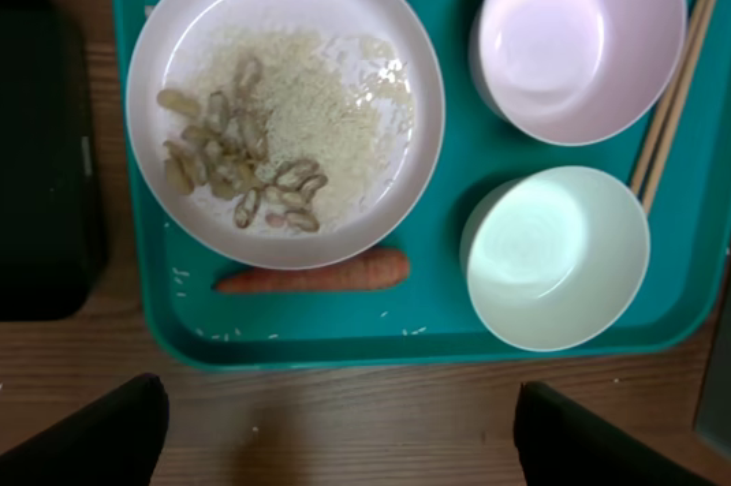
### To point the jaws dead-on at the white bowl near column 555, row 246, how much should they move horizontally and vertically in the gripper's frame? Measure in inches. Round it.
right: 6 inches, then down: 3 inches

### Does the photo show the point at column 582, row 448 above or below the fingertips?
below

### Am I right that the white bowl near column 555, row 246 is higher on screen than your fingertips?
yes

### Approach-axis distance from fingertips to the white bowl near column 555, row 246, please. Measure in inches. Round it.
8 inches

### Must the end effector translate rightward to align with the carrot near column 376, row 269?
yes

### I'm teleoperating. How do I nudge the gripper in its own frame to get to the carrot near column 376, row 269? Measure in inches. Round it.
right: 1 inch, then down: 3 inches, then forward: 7 inches

